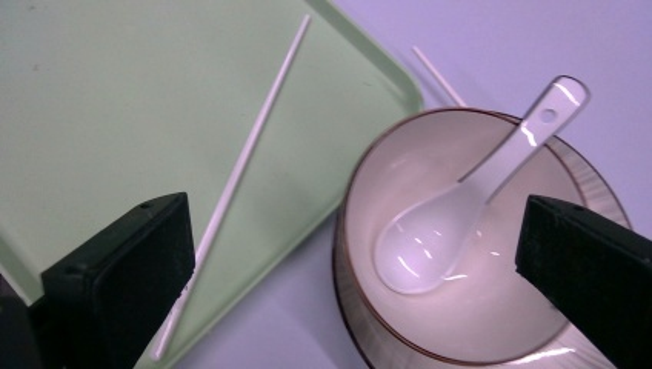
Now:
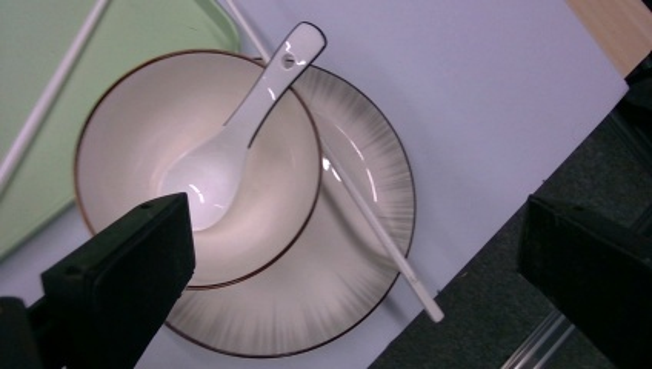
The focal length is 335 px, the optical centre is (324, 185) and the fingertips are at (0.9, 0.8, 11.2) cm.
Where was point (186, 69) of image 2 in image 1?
[429, 128]
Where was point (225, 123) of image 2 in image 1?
[461, 179]
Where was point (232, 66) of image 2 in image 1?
[475, 122]
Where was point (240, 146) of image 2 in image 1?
[477, 203]
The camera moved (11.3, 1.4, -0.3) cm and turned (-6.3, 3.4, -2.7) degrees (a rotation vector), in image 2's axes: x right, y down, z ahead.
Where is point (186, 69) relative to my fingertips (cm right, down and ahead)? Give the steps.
In image 1: (429, 128)
Lens distortion: small
Without the rotation = (429, 128) rotated by (6.3, -3.4, 2.7) degrees = (413, 95)
Shift in x = 413 - 186 = 227 px
Pixels from centre = 413 - 324 = 89 px
Depth = (focal length · move right - pixels from centre · move ahead) / shift = (335 · 11.3 - 89 · (-0.3)) / 227 = (3785.5 - (-26.7)) / 227 = 3812.2 / 227 = 16.8 cm
Right of the camera = (x - centre x) · depth / focal length = (186 - 324) · 16.8 / 335 = -6.9 cm
Down from the camera = (y - centre y) · depth / focal length = (69 - 185) · 16.8 / 335 = -5.8 cm
Offset = (right, down, depth) - fingertips = (-6.9, -5.8, 16.8) - (0.9, 0.8, 11.2) = (-7.8, -6.6, 5.6) cm
Is that point where the fingertips would close? no
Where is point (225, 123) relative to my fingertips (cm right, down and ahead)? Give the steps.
In image 1: (461, 179)
Lens distortion: small
Without the rotation = (461, 179) rotated by (6.3, -3.4, 2.7) degrees = (440, 148)
Shift in x = 440 - 225 = 215 px
Pixels from centre = 440 - 324 = 116 px
Depth = (focal length · move right - pixels from centre · move ahead) / shift = (335 · 11.3 - 116 · (-0.3)) / 215 = (3785.5 - (-34.8)) / 215 = 3820.3 / 215 = 17.8 cm
Right of the camera = (x - centre x) · depth / focal length = (225 - 324) · 17.8 / 335 = -5.3 cm
Down from the camera = (y - centre y) · depth / focal length = (123 - 185) · 17.8 / 335 = -3.3 cm
Offset = (right, down, depth) - fingertips = (-5.3, -3.3, 17.8) - (0.9, 0.8, 11.2) = (-6.2, -4.1, 6.6) cm
Is that point where the fingertips would close? no
